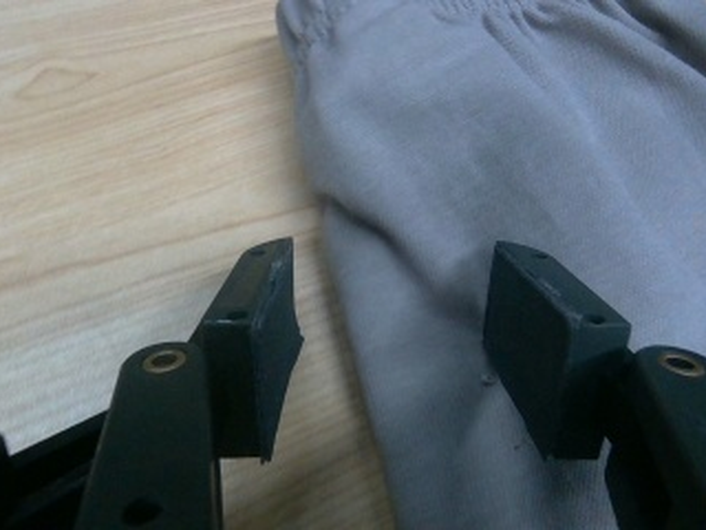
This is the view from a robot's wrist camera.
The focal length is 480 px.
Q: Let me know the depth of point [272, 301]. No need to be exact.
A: 8cm.
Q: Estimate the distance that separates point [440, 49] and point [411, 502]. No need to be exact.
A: 13cm.
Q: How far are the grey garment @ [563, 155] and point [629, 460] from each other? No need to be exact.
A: 8cm.
